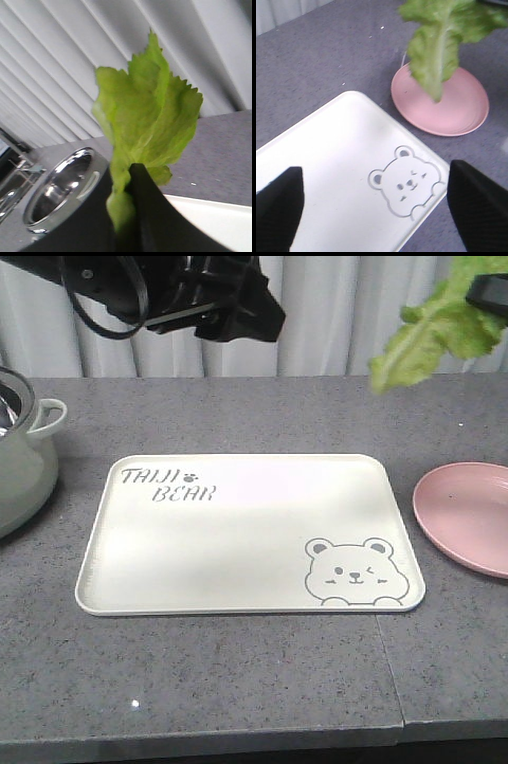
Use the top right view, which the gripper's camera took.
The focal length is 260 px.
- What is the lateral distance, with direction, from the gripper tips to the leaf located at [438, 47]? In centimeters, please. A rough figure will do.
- right by 8 cm
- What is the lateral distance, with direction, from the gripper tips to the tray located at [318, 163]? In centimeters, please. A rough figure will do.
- left by 9 cm
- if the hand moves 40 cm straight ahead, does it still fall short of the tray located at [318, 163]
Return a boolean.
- false
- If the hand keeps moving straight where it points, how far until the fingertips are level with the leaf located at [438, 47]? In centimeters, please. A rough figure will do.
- 22 cm
